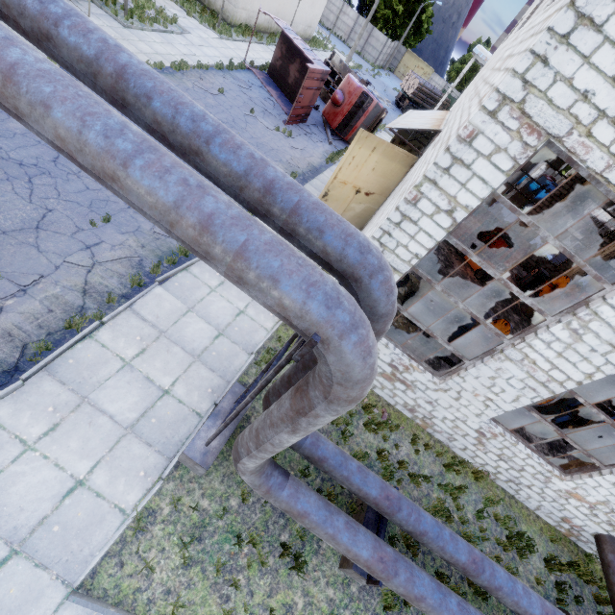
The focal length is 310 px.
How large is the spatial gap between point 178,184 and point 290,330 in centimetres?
705

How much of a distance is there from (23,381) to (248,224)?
585 centimetres

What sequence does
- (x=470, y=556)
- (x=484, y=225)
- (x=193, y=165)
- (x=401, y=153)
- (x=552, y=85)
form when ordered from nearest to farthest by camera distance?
(x=193, y=165) < (x=552, y=85) < (x=470, y=556) < (x=401, y=153) < (x=484, y=225)

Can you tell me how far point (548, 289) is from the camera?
20.0 meters

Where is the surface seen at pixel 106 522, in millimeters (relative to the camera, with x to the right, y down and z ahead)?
(-3302, 3522, 5043)

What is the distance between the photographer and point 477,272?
17.4 meters

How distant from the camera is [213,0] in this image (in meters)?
23.4

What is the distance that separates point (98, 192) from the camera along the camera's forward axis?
28.9 ft

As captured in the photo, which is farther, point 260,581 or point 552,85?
point 260,581

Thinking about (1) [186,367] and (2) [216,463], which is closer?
(2) [216,463]

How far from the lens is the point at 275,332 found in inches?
352

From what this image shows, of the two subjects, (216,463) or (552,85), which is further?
(216,463)

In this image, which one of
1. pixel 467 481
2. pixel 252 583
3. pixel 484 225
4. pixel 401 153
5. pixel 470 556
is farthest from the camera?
pixel 484 225

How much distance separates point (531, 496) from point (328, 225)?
1121cm

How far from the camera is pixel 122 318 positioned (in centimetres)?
707

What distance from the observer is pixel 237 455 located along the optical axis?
16.0 feet

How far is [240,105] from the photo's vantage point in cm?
1672

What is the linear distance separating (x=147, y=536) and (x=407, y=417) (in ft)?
23.8

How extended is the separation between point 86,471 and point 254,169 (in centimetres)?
574

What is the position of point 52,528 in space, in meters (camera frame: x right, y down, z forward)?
(-3.92, 3.40, 4.72)

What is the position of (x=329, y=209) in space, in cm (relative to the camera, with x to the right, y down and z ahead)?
(23, -107, 333)

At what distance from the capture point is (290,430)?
3678 millimetres

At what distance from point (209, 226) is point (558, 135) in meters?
5.36
